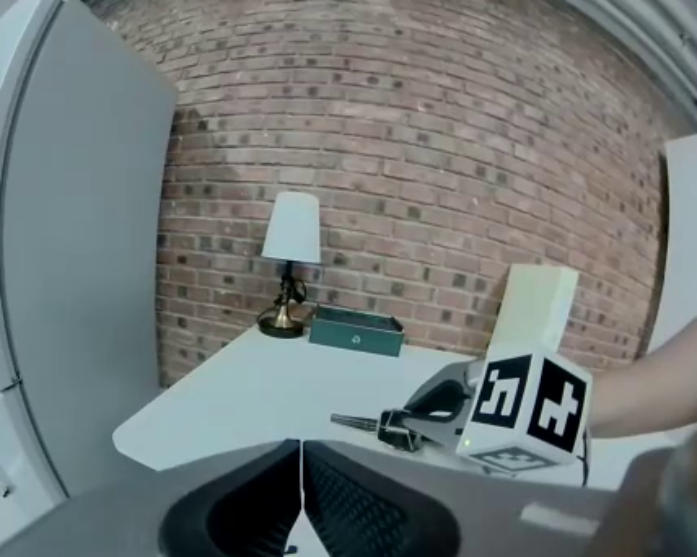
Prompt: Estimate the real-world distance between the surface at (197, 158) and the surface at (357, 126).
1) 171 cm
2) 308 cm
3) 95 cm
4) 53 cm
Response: 4

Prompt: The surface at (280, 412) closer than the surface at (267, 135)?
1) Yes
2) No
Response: 1

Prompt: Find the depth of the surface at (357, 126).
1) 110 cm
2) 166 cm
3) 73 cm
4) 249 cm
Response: 3

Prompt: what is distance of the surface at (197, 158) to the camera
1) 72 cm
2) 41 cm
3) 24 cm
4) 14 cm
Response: 1

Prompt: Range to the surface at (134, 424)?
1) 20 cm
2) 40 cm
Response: 1

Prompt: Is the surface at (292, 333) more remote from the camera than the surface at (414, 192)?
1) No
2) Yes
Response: 1

